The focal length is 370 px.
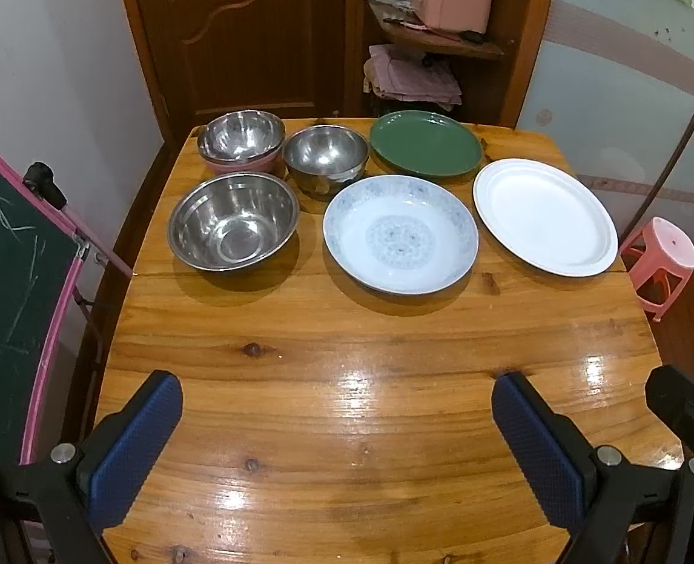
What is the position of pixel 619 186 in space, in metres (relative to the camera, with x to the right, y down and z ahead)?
(0.983, -0.332, 1.046)

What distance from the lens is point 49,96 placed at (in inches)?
27.51

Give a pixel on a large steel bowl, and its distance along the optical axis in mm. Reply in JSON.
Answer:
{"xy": [234, 222], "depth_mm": 442}

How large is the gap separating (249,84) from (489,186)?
4.177ft

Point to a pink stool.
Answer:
(660,262)

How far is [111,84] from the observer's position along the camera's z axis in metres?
1.00

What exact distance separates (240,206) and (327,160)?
131 millimetres

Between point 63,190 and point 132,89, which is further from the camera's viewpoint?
point 132,89

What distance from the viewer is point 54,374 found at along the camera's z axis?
2.613 feet

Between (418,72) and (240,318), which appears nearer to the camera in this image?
(240,318)

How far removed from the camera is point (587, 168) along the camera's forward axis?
988mm

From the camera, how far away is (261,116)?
0.48 meters

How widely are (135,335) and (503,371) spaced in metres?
0.39

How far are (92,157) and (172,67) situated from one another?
1.852 feet

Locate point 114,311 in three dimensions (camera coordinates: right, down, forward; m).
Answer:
(-0.790, 0.107, 1.091)

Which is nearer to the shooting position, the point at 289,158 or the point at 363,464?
the point at 363,464

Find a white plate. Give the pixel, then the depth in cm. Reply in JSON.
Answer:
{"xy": [545, 216], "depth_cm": 47.2}

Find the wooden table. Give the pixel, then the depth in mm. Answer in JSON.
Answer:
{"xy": [337, 355], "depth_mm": 357}

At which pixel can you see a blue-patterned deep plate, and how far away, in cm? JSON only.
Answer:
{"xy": [400, 234], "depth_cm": 43.8}

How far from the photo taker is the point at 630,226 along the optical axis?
48.29 inches

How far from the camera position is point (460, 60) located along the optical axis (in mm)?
1013

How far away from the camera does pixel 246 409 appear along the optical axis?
0.32 meters

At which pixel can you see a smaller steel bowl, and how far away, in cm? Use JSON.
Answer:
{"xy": [327, 159], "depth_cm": 47.7}
